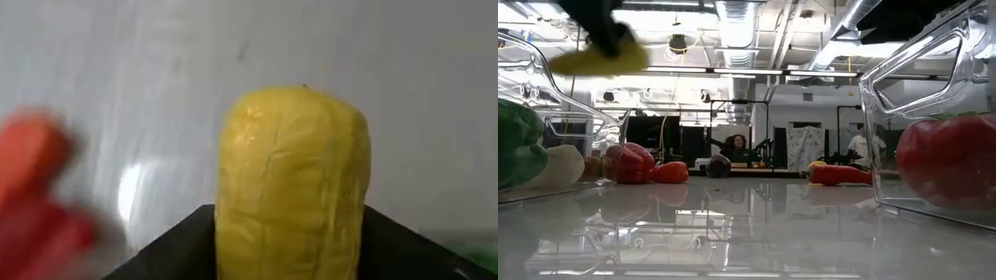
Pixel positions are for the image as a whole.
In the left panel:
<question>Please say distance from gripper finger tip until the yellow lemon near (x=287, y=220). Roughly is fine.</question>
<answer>around 1 inch</answer>
